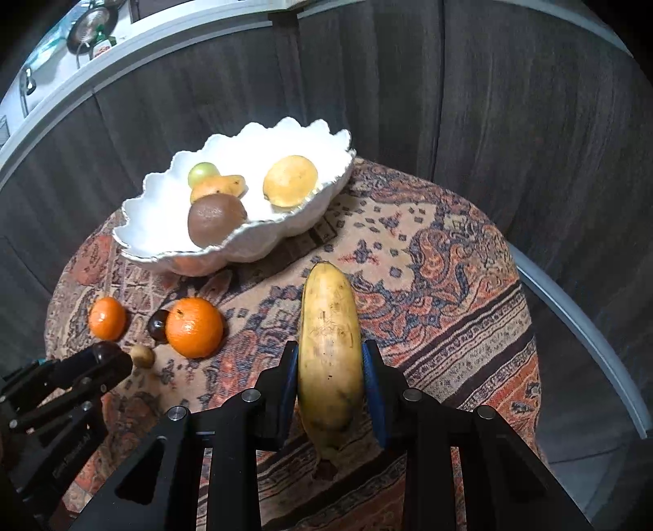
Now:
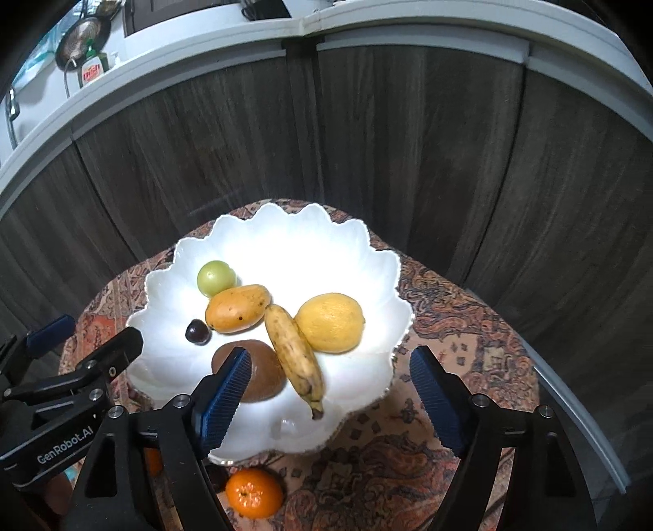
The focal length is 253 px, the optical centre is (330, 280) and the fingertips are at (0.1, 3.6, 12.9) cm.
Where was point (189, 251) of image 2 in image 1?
[183, 160]
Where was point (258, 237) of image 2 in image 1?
[242, 146]
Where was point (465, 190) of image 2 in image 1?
[414, 106]
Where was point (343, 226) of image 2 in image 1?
[310, 127]
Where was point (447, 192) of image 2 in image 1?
[401, 110]
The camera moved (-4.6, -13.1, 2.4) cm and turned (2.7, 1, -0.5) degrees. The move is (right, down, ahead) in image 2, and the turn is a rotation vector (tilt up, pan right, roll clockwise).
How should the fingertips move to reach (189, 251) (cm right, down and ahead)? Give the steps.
In image 1: (183, 160)
Lens distortion: too large to triangulate
Depth ≈ 27.9 cm
Right of the camera ≈ -17.7 cm
Down from the camera ≈ -3.6 cm
Offset = (right, down, depth) - fingertips = (-17.7, -3.6, 27.9) - (0.1, 3.6, 12.9) = (-17.8, -7.2, 15.0) cm
Would the fingertips close on that exact spot? no
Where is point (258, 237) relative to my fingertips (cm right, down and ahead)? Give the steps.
In image 1: (242, 146)
Lens distortion: too large to triangulate
Depth ≈ 30.8 cm
Right of the camera ≈ -9.1 cm
Down from the camera ≈ -5.5 cm
Offset = (right, down, depth) - fingertips = (-9.1, -5.5, 30.8) - (0.1, 3.6, 12.9) = (-9.2, -9.1, 17.9) cm
Would the fingertips close on that exact spot? no
